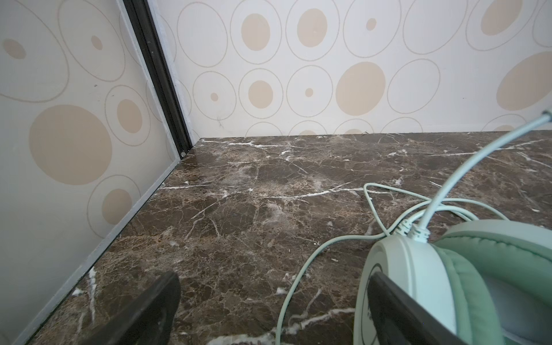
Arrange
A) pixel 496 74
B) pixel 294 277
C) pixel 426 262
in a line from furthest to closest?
pixel 496 74 > pixel 294 277 > pixel 426 262

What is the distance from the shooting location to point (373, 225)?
0.838 feet

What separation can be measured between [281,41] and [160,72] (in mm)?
262

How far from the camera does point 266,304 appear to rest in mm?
189

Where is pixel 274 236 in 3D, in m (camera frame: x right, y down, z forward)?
(0.001, 0.077, 0.251)

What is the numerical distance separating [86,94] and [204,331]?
35.0cm

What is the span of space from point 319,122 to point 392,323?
444 mm

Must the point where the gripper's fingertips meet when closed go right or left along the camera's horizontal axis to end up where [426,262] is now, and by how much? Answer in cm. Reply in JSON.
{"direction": "right", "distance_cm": 8.7}

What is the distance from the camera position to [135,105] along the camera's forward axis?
384 millimetres

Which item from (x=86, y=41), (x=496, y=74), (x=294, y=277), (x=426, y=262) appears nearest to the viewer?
(x=426, y=262)

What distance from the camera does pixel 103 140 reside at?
31.8 cm

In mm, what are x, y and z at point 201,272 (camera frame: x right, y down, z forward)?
(-82, 105, 219)

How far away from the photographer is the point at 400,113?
0.449 m

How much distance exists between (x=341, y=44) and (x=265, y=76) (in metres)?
0.165

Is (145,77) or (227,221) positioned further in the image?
(145,77)

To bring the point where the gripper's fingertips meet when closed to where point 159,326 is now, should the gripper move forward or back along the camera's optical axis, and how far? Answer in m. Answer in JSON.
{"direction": "back", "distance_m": 0.022}

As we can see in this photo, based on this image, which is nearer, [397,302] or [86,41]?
[397,302]

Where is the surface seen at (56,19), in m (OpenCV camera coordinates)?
(-0.288, -0.189, 0.256)

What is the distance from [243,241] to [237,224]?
2.8 cm

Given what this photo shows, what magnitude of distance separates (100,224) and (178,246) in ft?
0.553

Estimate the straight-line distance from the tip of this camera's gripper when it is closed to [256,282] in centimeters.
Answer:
12.8

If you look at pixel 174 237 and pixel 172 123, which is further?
pixel 172 123

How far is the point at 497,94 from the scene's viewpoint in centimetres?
41.3

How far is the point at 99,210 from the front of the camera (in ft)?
1.012

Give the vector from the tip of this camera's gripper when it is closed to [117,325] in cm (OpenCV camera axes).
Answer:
(-4.6, -0.8, -3.6)

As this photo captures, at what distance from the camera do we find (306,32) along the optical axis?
383 millimetres

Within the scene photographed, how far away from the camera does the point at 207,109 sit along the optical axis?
47.7 cm
